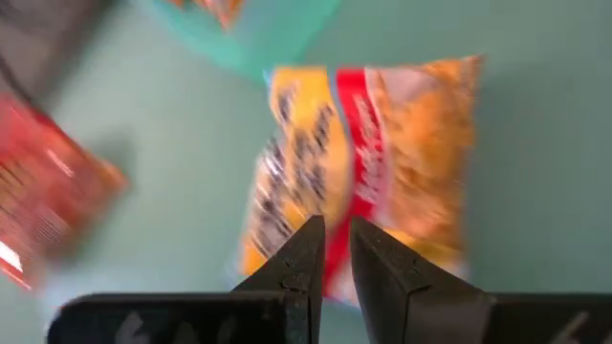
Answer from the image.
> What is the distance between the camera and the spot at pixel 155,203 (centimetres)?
about 26.1 centimetres
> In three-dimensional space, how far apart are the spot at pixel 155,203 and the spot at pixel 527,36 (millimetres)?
about 283 millimetres
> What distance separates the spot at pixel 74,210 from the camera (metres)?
about 0.273 metres
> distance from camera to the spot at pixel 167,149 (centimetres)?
about 26.5 centimetres
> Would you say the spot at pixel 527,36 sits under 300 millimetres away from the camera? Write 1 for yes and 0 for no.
1
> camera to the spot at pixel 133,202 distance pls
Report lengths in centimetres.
about 27.2 centimetres
